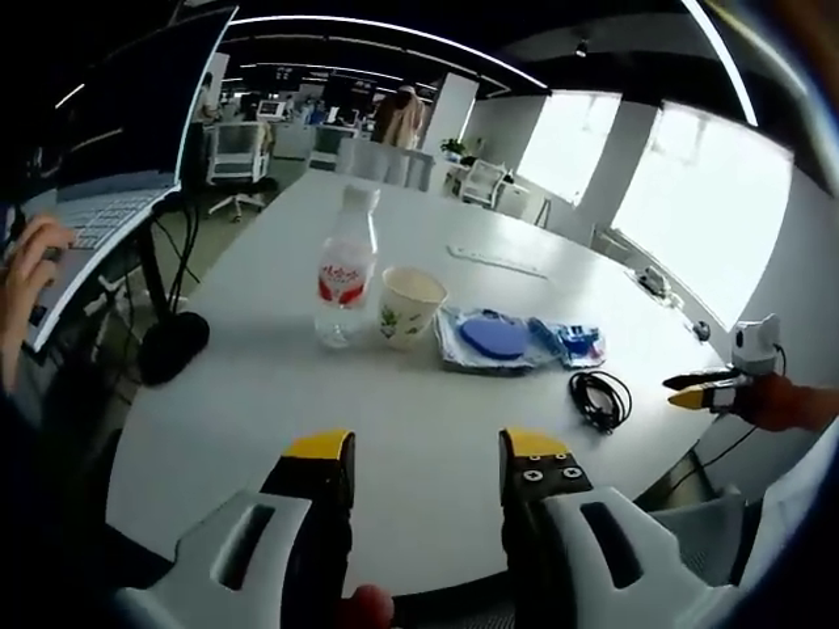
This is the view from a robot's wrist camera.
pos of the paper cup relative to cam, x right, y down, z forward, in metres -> (-0.021, -0.006, 0.279)
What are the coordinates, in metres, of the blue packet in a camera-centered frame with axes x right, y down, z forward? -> (0.230, 0.048, 0.416)
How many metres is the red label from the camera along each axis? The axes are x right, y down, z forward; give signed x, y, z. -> (-0.076, -0.027, 0.243)
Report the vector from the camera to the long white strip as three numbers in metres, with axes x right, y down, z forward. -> (0.170, -0.130, 0.669)
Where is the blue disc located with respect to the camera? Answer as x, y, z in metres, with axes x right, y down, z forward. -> (0.086, 0.037, 0.379)
